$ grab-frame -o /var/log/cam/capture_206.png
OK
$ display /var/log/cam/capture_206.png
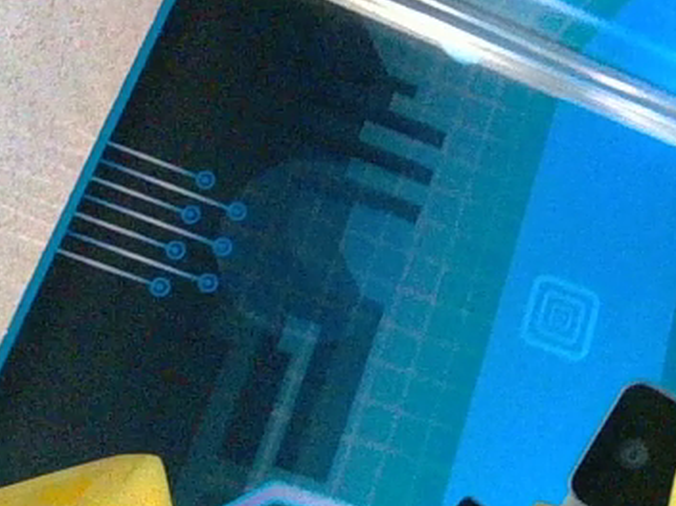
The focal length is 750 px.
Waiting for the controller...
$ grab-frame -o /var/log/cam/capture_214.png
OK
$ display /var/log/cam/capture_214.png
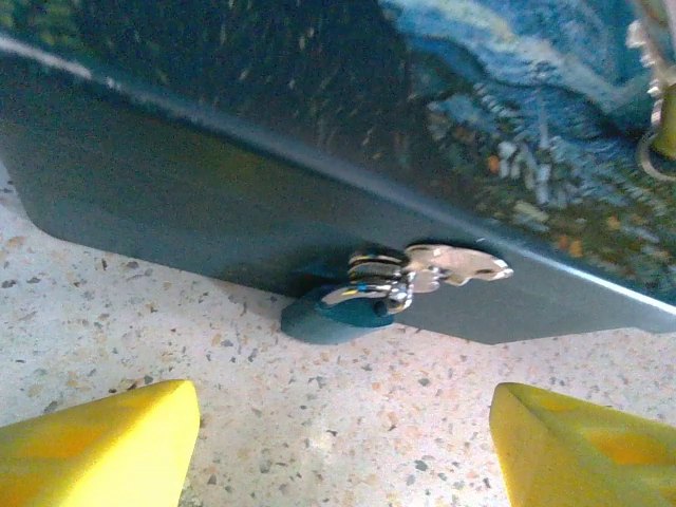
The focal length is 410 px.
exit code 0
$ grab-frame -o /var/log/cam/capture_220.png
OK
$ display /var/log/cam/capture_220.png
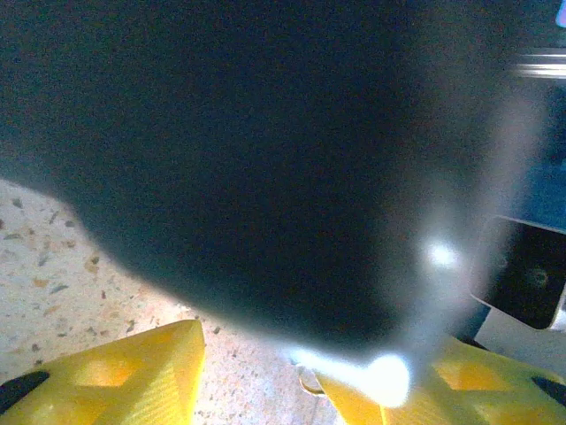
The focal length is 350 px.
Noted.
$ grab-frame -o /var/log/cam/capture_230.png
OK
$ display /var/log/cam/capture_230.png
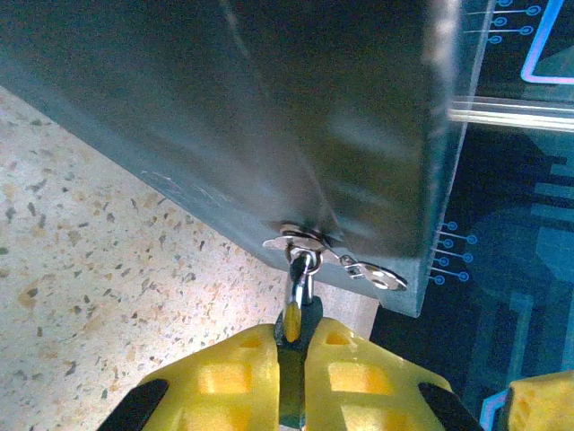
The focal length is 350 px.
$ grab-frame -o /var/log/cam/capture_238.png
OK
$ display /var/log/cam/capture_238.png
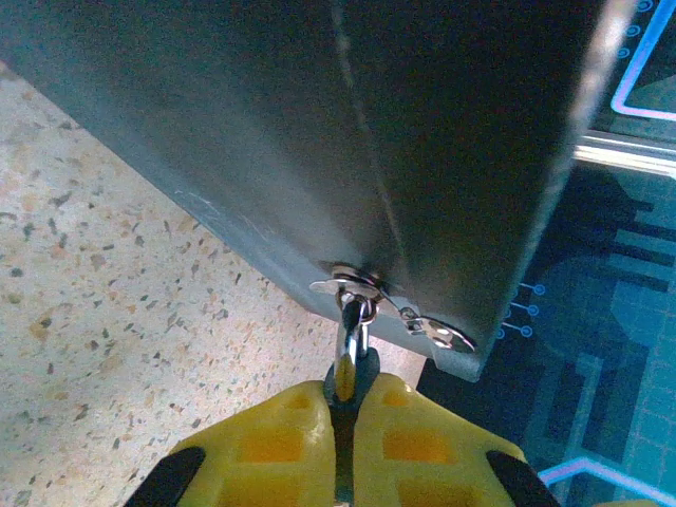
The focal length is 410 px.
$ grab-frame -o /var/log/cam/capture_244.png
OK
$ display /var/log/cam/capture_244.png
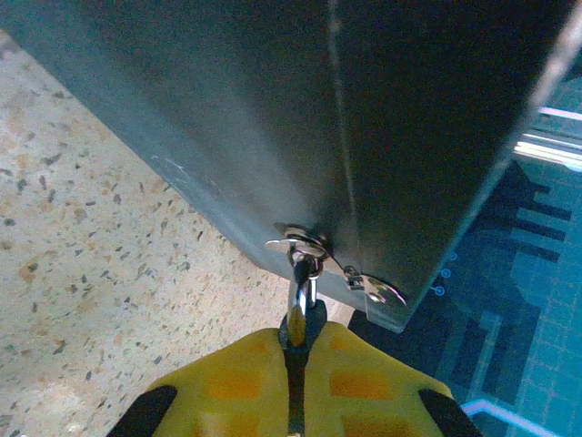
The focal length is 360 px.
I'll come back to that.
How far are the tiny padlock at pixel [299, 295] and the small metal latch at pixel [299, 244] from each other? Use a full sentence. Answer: The 3D distance between the tiny padlock at pixel [299, 295] and the small metal latch at pixel [299, 244] comes to 0.013 m.
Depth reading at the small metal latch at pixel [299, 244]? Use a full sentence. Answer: Looking through the camera, the small metal latch at pixel [299, 244] is about 0.092 m away.
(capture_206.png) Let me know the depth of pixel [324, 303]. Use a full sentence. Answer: The depth at pixel [324, 303] is 0.729 m.
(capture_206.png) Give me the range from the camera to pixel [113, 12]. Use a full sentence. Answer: The distance from the camera to pixel [113, 12] is 0.569 m.
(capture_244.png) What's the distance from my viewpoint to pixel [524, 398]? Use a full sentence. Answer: The depth of pixel [524, 398] is 0.587 m.
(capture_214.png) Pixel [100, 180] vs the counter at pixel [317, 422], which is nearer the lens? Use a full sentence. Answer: Between pixel [100, 180] and the counter at pixel [317, 422], the lens is nearest to pixel [100, 180].
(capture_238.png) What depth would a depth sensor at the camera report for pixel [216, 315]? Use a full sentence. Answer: The camera is separated from pixel [216, 315] by 0.122 m.
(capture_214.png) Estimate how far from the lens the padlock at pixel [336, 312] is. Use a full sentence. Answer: The distance between the lens and the padlock at pixel [336, 312] is 0.105 m.
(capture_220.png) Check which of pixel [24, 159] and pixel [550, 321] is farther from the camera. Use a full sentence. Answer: Between pixel [24, 159] and pixel [550, 321], the object deeper in the scene is pixel [550, 321].
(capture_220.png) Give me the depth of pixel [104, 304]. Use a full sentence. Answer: The distance between the lens and pixel [104, 304] is 0.088 m.
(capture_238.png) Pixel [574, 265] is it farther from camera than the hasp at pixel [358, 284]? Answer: yes
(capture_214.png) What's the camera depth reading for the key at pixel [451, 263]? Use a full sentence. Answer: The z-distance from the camera to the key at pixel [451, 263] is 0.076 m.
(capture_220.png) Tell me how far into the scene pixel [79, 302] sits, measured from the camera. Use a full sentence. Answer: Pixel [79, 302] is at a depth of 0.082 m.
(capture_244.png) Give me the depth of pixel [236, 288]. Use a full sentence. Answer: The range from the camera to pixel [236, 288] is 0.168 m.
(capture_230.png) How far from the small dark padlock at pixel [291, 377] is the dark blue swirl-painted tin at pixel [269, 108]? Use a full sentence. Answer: The vector from the dark blue swirl-painted tin at pixel [269, 108] to the small dark padlock at pixel [291, 377] has a length of 0.060 m.
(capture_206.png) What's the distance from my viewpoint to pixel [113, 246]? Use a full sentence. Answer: From the lens, pixel [113, 246] is about 0.708 m away.
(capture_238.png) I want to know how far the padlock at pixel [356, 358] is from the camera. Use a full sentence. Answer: The padlock at pixel [356, 358] is at a depth of 0.090 m.
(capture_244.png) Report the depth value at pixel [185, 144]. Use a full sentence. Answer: In camera coordinates, pixel [185, 144] has a depth of 0.069 m.
